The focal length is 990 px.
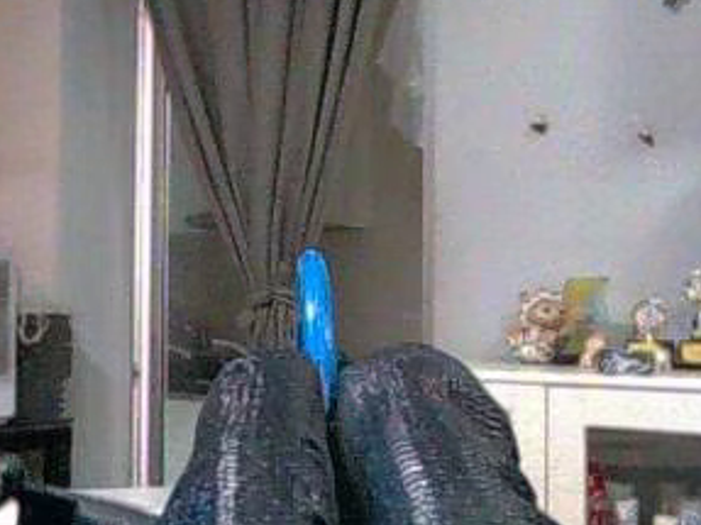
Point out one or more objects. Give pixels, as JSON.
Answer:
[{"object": "blue hanger", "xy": [313, 313]}]

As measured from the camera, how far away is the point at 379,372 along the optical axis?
3.52 inches

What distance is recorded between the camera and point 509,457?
0.257 ft

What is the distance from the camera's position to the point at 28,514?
250 mm

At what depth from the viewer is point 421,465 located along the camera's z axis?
0.241 ft

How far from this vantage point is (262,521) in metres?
0.065

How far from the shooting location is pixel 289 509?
6.7 centimetres

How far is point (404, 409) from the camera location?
0.082 metres
